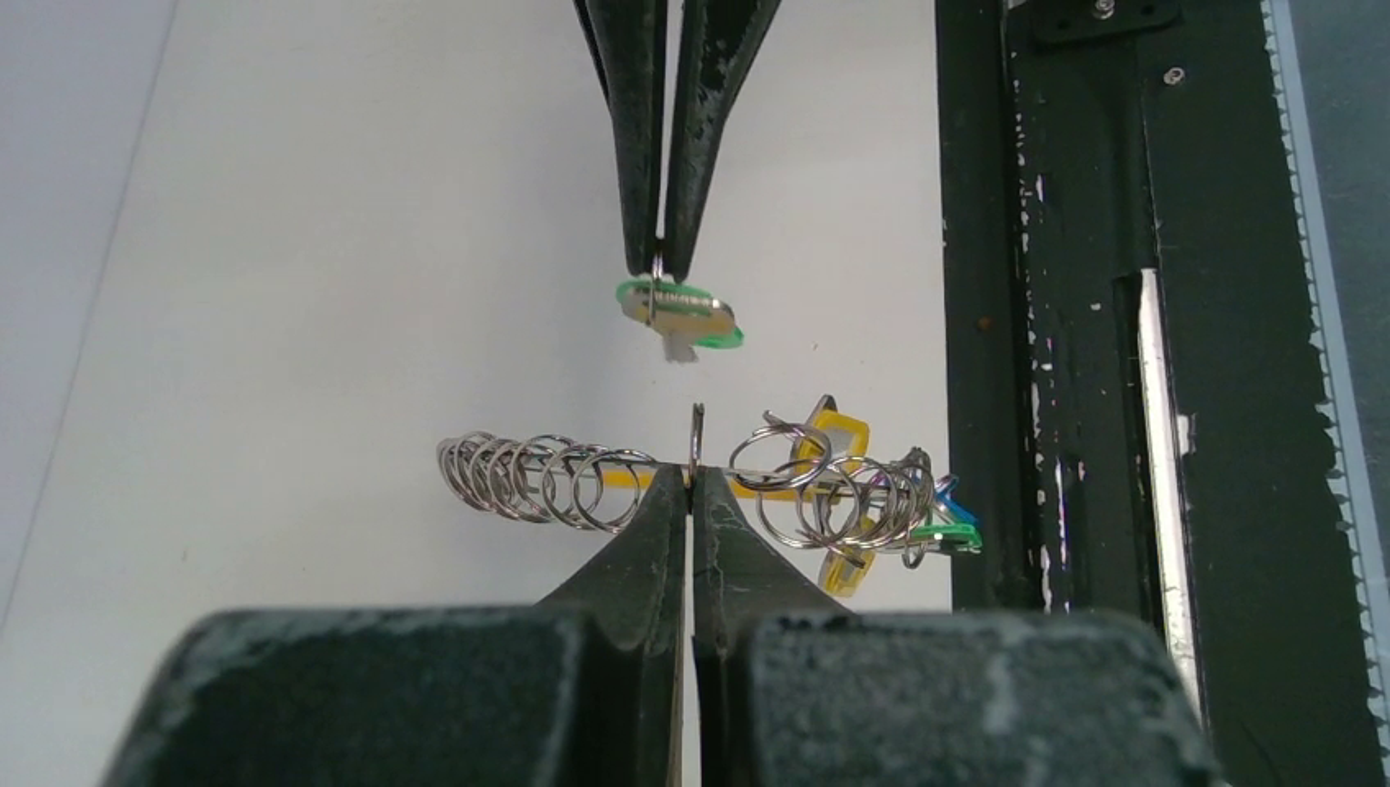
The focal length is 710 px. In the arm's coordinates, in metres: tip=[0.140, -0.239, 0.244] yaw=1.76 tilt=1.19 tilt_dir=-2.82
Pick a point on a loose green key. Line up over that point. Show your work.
Loose green key: at (681, 313)
Spot straight below the gripper: (845, 552)
Error right in the image ≈ 0.001 m
Error up in the image ≈ 0.033 m
Image right, in the arm's axes = (cos(yaw), sin(yaw)) = (cos(1.76), sin(1.76)) = (-0.188, 0.982)
Image up, in the arm's axes = (-sin(yaw), cos(yaw)) = (-0.982, -0.188)
Move = error right × image right + error up × image up = 0.001 × (-0.188, 0.982) + 0.033 × (-0.982, -0.188) = (-0.033, -0.005) m
Goal = tip + move = (0.140, -0.239) + (-0.033, -0.005) = (0.107, -0.244) m
Length of the move = √((-0.033)² + (-0.005)²) = 0.033 m
Lined up already (within 0.02 m)? 0.033 ≥ 0.02, so no
